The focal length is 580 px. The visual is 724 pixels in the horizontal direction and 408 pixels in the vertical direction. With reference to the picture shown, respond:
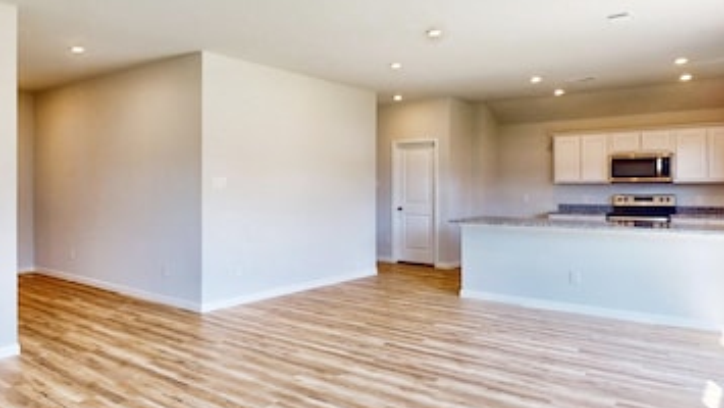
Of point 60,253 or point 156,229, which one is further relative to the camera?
point 60,253

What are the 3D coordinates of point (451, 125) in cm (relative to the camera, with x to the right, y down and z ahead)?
(124, -117, 889)

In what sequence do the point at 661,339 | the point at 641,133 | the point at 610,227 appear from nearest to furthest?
the point at 661,339
the point at 610,227
the point at 641,133

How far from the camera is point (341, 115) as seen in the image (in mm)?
7434

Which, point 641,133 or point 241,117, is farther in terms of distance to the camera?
point 641,133

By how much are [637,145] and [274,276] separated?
5178mm

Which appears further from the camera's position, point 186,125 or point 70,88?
point 70,88

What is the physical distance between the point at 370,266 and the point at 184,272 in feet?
10.1

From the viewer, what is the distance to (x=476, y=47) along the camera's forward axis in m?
5.60

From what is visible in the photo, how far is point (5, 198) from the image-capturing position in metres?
3.79

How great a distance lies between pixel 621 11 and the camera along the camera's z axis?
4.56m

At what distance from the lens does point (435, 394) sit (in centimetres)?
358

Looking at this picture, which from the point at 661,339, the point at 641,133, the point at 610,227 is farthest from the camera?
the point at 641,133

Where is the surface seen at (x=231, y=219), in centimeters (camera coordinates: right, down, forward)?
(-135, 15, 579)

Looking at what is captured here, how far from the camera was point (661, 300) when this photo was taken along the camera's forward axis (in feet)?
19.0

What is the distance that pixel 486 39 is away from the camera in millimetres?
5286

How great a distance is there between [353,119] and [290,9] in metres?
3.54

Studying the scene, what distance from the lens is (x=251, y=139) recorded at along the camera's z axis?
603cm

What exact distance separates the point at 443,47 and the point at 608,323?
287 centimetres

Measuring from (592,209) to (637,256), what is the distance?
11.4 feet

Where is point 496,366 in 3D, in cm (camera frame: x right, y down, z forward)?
(87, 109, 420)

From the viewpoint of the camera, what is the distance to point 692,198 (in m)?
8.68

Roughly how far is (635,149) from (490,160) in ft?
6.76
